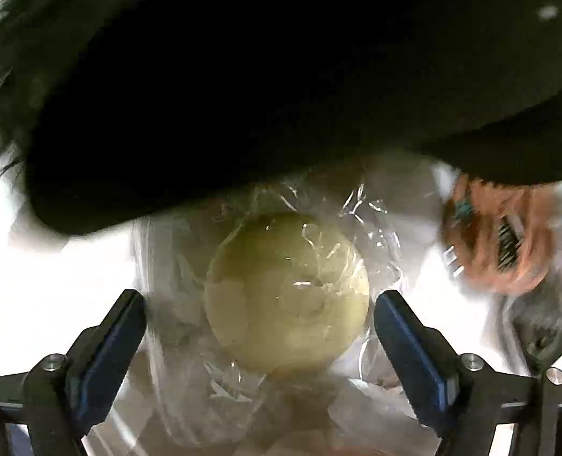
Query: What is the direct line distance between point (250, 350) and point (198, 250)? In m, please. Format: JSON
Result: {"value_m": 0.042}
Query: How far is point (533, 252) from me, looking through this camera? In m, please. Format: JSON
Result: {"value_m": 0.105}
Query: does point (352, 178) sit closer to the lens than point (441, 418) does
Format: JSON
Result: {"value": false}
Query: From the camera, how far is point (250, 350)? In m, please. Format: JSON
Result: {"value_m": 0.104}
